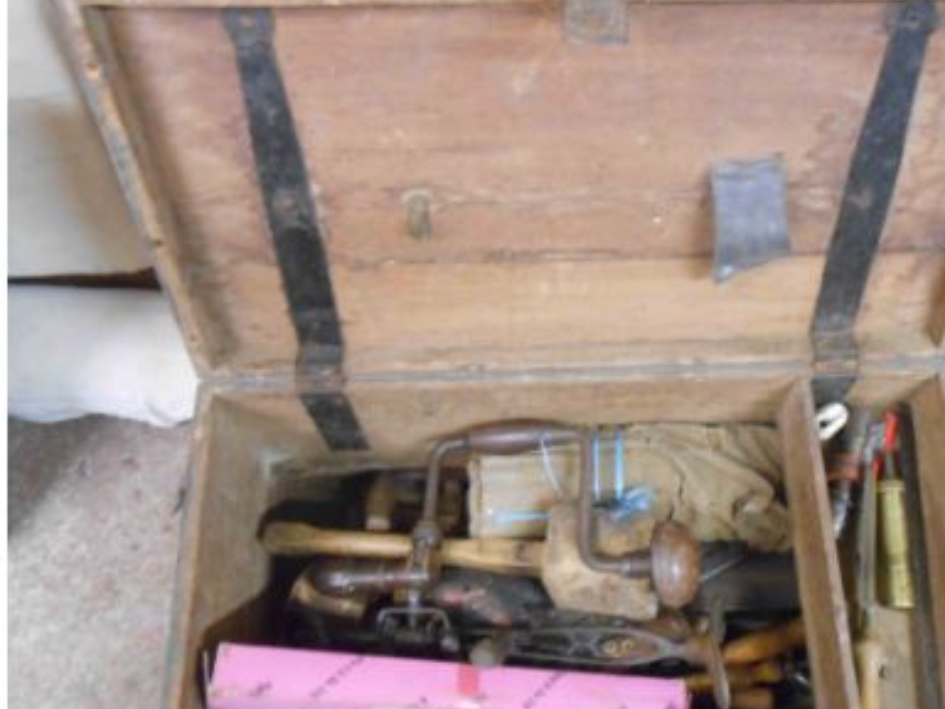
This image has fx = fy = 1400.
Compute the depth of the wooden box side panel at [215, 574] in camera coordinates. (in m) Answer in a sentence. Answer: Seen from the camera, the wooden box side panel at [215, 574] lies at a depth of 1.32 m.
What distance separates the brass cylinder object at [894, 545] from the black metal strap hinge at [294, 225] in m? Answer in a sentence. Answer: Going straight from the brass cylinder object at [894, 545] to the black metal strap hinge at [294, 225] covers 0.68 m.
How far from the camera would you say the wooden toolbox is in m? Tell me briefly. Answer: The depth of the wooden toolbox is 1.26 m.
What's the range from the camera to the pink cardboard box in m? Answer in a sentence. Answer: In this image, the depth of the pink cardboard box is roughly 1.29 m.
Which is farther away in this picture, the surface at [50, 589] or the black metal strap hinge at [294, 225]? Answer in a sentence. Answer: Seen from the camera, of the surface at [50, 589] and the black metal strap hinge at [294, 225] the further one is the surface at [50, 589].
